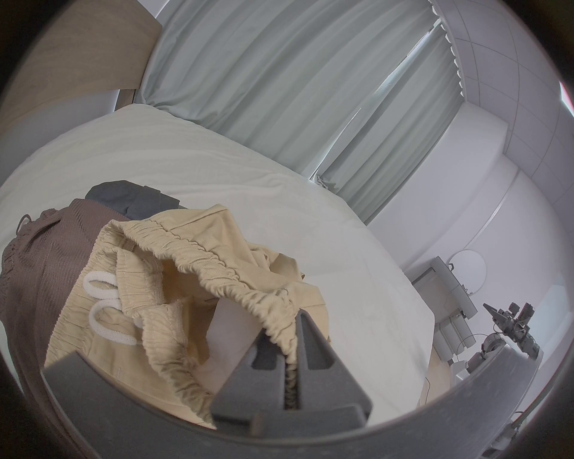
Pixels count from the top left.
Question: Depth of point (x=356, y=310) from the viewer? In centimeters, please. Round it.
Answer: 35 cm

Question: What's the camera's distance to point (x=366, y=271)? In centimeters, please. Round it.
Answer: 56 cm

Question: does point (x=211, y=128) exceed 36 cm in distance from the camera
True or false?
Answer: true

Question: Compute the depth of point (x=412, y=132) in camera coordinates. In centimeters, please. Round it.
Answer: 125 cm

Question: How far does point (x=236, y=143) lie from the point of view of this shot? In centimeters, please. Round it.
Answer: 91 cm

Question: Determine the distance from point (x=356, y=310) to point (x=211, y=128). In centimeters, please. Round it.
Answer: 118 cm

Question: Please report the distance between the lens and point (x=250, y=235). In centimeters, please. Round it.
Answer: 33 cm

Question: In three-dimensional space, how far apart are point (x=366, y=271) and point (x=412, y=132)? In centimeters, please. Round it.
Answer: 180 cm

